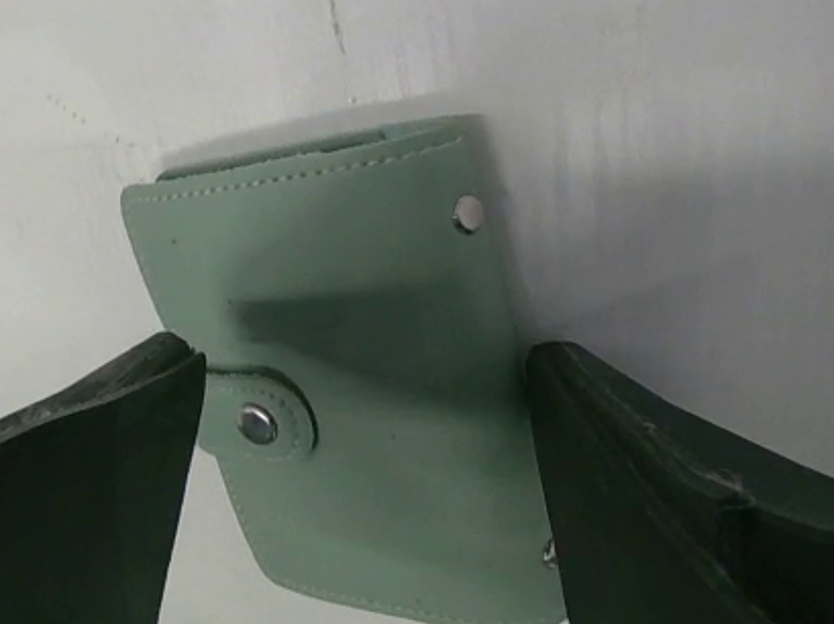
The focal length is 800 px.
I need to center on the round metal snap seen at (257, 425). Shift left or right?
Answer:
left
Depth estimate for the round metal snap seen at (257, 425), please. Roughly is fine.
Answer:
approximately 16 centimetres
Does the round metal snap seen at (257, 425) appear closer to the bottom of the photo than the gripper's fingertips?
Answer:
yes
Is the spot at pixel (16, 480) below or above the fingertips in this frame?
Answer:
below
